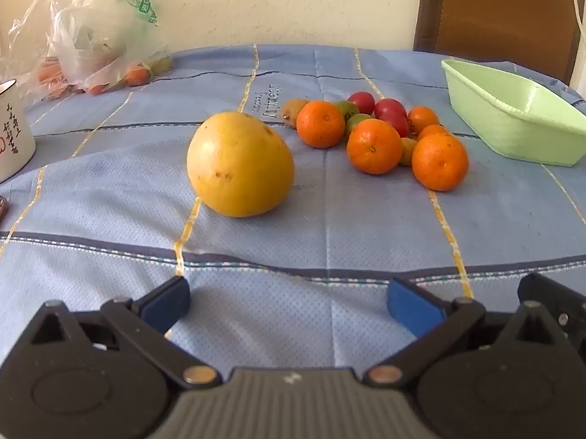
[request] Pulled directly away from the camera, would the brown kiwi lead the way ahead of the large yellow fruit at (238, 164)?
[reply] Yes.
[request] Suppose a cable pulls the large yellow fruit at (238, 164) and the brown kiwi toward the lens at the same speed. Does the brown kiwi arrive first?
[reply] No.
